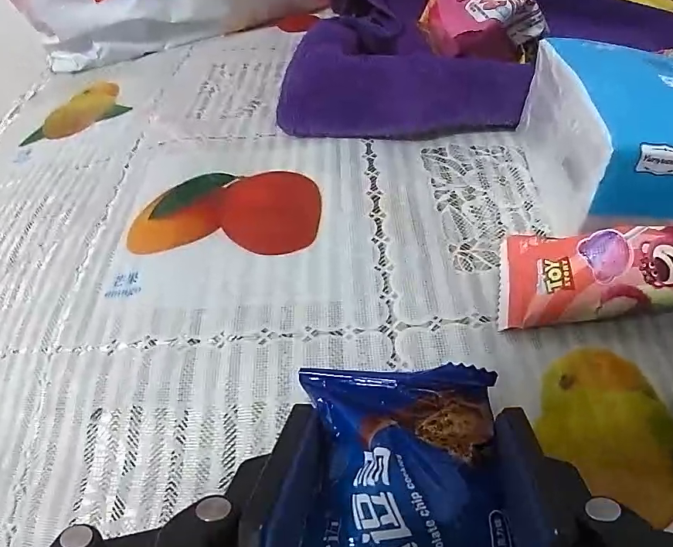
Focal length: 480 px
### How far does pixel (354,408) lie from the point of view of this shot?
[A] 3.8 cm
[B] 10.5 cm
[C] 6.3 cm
[B]

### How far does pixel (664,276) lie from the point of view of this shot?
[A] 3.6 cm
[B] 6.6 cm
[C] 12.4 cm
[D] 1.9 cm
[C]

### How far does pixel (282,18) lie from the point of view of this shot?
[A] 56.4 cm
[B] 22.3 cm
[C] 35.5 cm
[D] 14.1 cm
[C]

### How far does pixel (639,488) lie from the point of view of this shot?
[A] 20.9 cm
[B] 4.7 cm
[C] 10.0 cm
[C]

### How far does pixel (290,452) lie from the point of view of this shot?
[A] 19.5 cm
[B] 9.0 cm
[B]

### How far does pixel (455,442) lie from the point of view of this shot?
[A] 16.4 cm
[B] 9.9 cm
[B]

